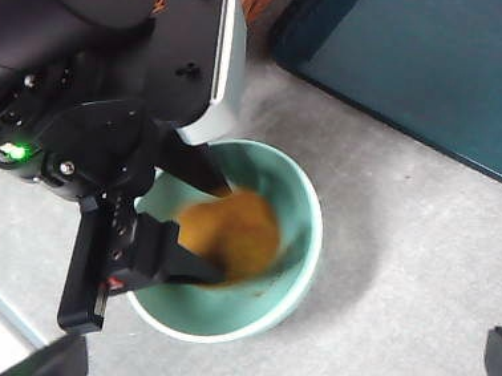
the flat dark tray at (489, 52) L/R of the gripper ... right
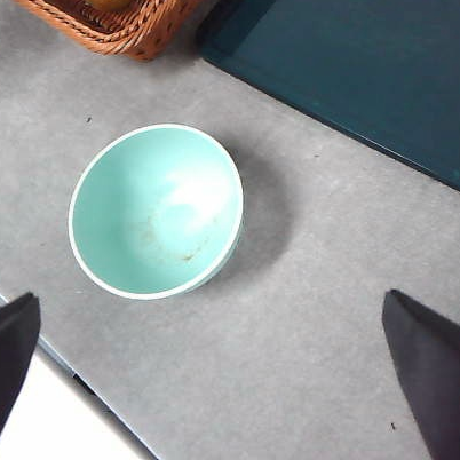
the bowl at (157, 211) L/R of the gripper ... left
